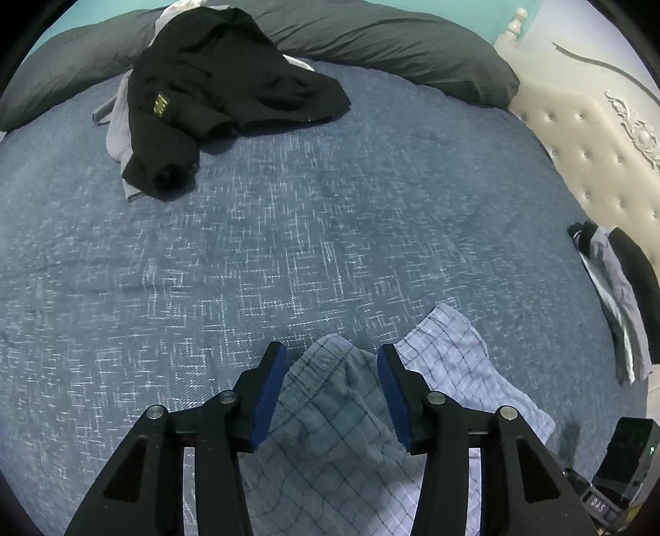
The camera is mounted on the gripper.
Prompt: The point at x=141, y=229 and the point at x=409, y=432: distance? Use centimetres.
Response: 23.4 centimeters

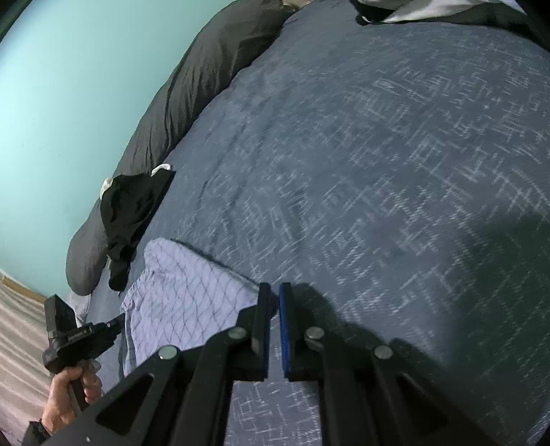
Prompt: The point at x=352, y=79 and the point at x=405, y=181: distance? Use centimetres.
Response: 14.1 centimeters

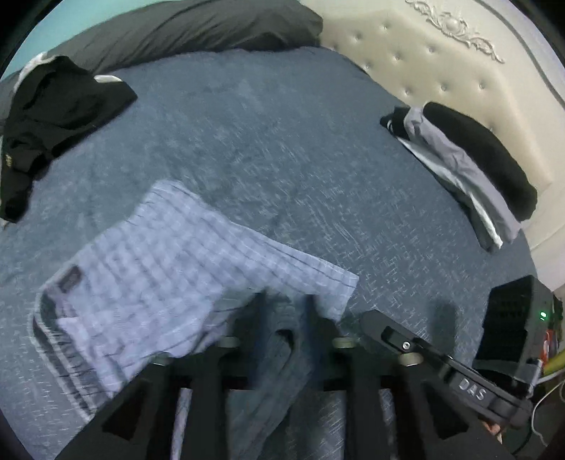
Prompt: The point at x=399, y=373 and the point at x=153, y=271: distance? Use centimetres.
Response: 18.6 centimeters

